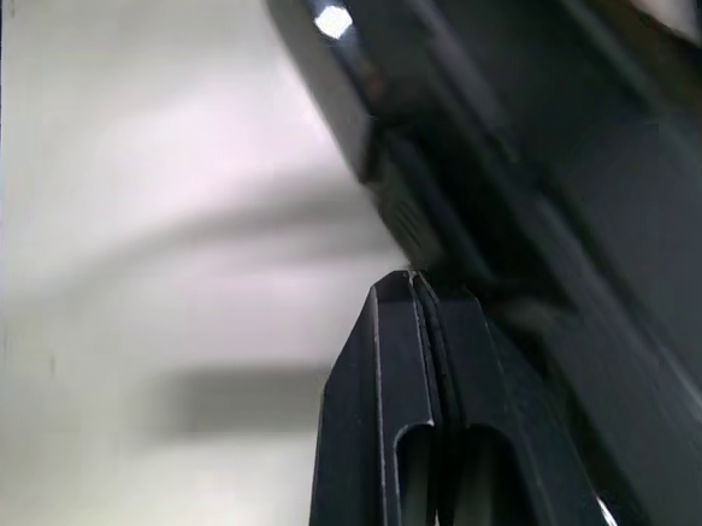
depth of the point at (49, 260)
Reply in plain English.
The estimated depth of the point at (49, 260) from the camera is 10.7 centimeters.
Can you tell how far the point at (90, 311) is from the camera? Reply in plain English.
The depth of the point at (90, 311) is 10.4 centimeters.
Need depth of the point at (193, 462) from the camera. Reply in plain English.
Along the camera's viewing axis, the point at (193, 462) is 9.6 centimeters out.
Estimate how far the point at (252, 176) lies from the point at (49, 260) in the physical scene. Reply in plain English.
The segment joining the point at (49, 260) and the point at (252, 176) has a length of 5.0 centimeters.
